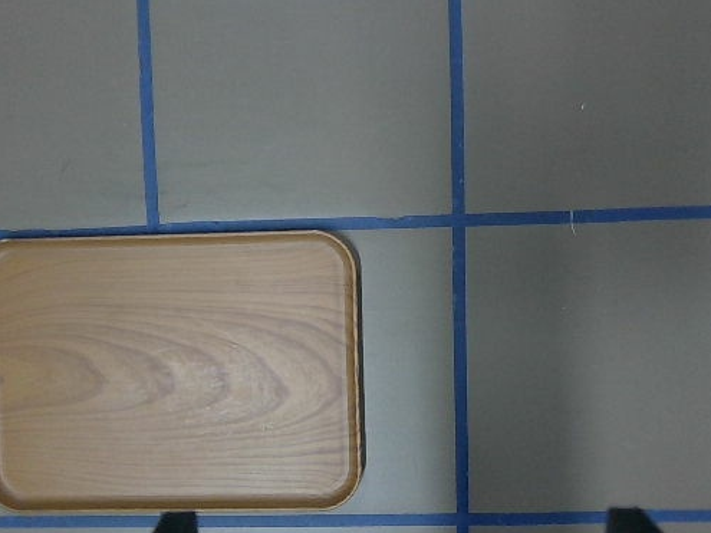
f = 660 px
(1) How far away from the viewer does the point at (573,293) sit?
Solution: Maybe 0.521 m.
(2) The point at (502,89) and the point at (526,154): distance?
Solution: approx 0.053 m
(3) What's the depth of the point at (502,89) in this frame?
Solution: Depth: 0.517 m.
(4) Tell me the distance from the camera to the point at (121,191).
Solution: About 0.532 m.
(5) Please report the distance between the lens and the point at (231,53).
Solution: The depth is 0.524 m.
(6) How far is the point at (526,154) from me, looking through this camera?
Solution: Maybe 0.518 m.
